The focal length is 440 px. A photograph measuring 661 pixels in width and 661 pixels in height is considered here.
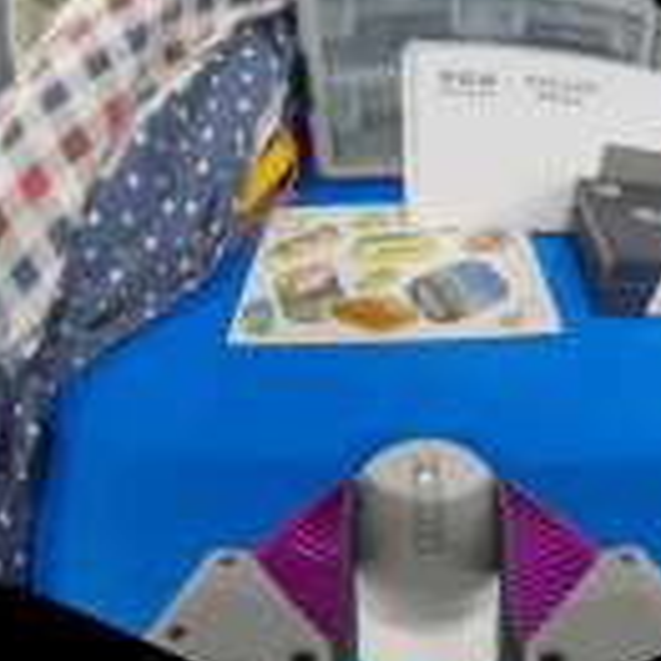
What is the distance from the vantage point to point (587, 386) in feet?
0.707

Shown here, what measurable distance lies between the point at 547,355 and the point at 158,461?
0.232m

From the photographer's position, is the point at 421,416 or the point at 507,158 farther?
the point at 507,158

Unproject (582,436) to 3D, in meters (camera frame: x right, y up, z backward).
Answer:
(0.128, -0.057, -0.197)

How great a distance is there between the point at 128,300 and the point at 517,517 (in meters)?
0.267

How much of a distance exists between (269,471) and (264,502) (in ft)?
0.056

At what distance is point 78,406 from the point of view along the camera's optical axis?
26.3 cm

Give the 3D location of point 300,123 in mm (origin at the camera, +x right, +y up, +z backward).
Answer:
(-34, 185, -369)

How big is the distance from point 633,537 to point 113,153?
36.7cm

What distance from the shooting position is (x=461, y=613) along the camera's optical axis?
0.397 feet

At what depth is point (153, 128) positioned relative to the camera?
0.821ft

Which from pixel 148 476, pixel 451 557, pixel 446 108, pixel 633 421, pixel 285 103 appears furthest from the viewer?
pixel 285 103

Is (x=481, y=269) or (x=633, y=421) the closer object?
(x=633, y=421)

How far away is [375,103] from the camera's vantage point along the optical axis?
317 millimetres

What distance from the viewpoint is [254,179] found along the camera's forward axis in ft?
1.097

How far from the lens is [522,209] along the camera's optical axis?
0.294 m

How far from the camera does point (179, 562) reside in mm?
188

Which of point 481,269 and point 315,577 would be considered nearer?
point 315,577

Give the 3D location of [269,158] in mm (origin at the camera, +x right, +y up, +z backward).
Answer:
(-53, 135, -334)

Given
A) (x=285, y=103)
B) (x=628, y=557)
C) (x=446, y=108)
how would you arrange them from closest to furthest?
(x=628, y=557) < (x=446, y=108) < (x=285, y=103)

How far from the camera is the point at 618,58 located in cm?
23.7

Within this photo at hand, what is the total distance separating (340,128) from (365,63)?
0.061 metres

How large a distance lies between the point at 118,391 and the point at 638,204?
0.370m
